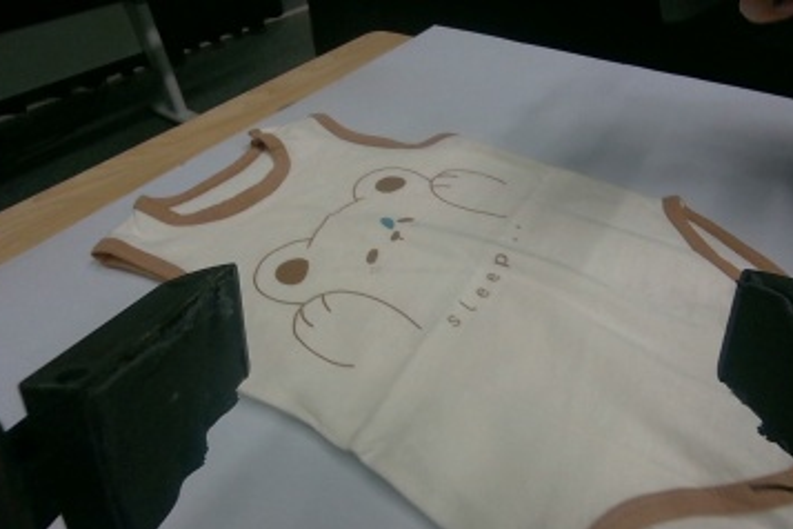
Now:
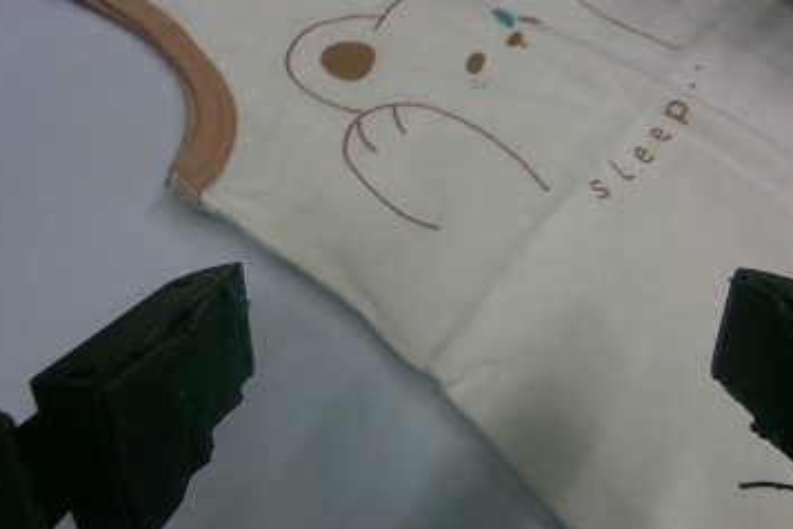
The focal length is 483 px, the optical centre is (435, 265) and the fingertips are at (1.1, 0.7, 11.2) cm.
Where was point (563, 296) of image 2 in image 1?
[431, 392]
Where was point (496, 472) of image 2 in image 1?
[395, 501]
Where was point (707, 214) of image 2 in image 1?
[523, 322]
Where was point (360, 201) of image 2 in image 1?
[305, 358]
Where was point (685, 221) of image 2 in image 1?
[509, 329]
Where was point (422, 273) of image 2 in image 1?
[344, 393]
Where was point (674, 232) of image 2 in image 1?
[501, 338]
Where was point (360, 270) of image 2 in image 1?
[307, 398]
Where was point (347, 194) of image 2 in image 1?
[297, 355]
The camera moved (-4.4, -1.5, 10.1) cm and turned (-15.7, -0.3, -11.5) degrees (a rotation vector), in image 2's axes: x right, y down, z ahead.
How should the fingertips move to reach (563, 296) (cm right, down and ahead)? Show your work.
Same point in image 1: (431, 392)
Lens distortion: small
Without the rotation = (431, 392) rotated by (15.7, 0.3, 11.5) degrees = (422, 255)
Parallax in x = 422 - 563 = -141 px
Pixels from centre = 422 - 435 = -13 px
Depth = (focal length · move right - pixels from centre · move ahead) / parallax = (483 · (-4.4) - (-13) · 10.1) / (-141) = (-2125.2 - (-131.3)) / (-141) = -1993.9 / (-141) = 14.1 cm
Right of the camera = (x - centre x) · depth / focal length = (563 - 435) · 14.1 / 483 = 3.7 cm
Down from the camera = (y - centre y) · depth / focal length = (296 - 265) · 14.1 / 483 = 0.9 cm
From the fingertips = (right, down, depth) - fingertips = (3.7, 0.9, 14.1) - (1.1, 0.7, 11.2) = (2.6, 0.2, 2.9) cm
Would closing now pinch that exact spot? no
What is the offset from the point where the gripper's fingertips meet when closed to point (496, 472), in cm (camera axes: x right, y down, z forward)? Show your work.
Same point in image 1: (395, 501)
Lens distortion: small
Without the rotation = (395, 501) rotated by (15.7, 0.3, 11.5) degrees = (371, 343)
Parallax in y = 343 - 472 = -129 px
Pixels from centre = 343 - 265 = 78 px
Depth = (focal length · move down - pixels from centre · move ahead) / parallax = (483 · (-1.5) - 78 · 10.1) / (-129) = (-724.5 - 787.8) / (-129) = -1512.3 / (-129) = 11.7 cm
Right of the camera = (x - centre x) · depth / focal length = (496 - 435) · 11.7 / 483 = 1.5 cm
Down from the camera = (y - centre y) · depth / focal length = (472 - 265) · 11.7 / 483 = 5.0 cm
From the fingertips = (right, down, depth) - fingertips = (1.5, 5.0, 11.7) - (1.1, 0.7, 11.2) = (0.4, 4.3, 0.5) cm
Would closing now pinch that exact spot? no
